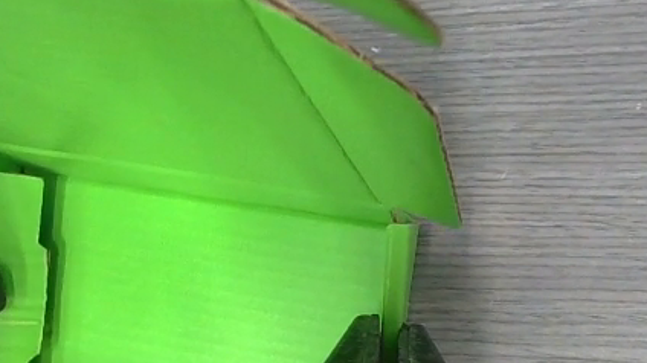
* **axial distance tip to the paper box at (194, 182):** 0.034 meters.
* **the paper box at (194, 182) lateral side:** Left.
